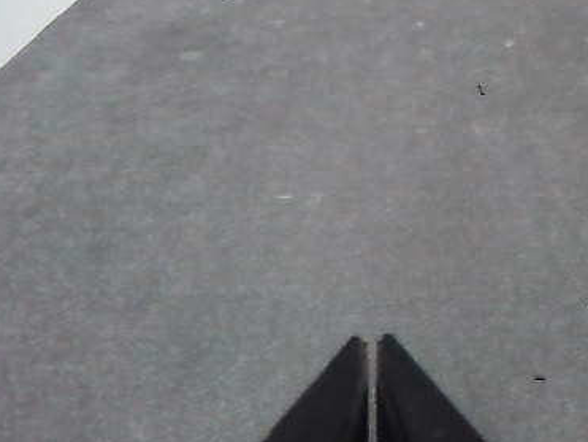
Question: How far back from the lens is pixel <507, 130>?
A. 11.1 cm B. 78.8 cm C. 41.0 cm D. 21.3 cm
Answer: C. 41.0 cm

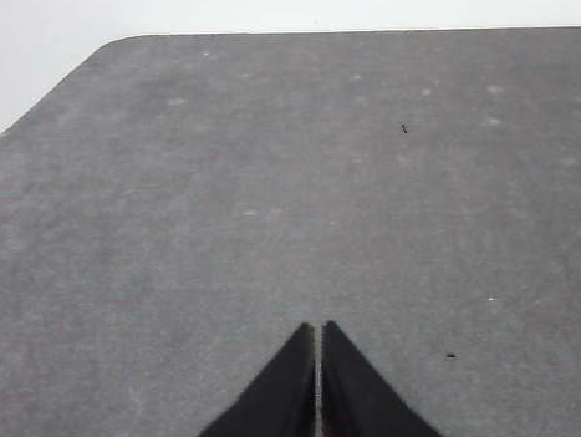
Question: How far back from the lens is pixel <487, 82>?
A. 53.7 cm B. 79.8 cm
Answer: A. 53.7 cm

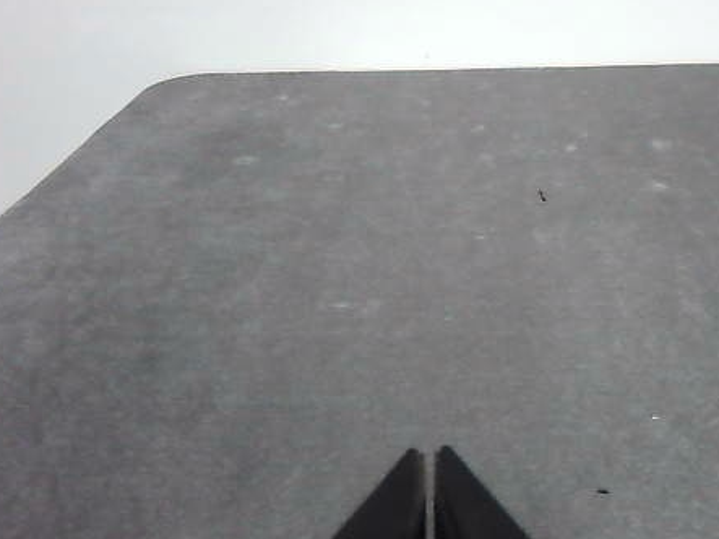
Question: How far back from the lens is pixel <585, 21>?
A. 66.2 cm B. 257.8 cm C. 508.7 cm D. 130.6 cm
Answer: A. 66.2 cm

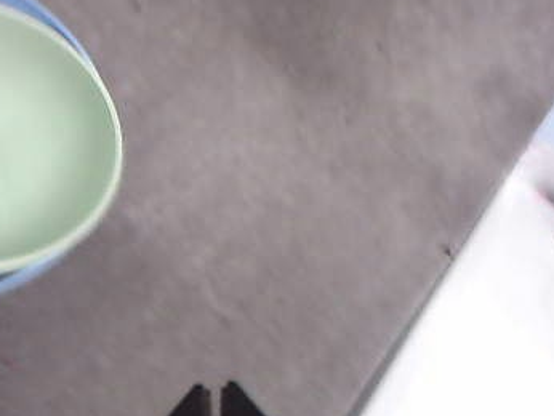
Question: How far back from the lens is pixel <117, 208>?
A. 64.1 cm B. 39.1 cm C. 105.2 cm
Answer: B. 39.1 cm

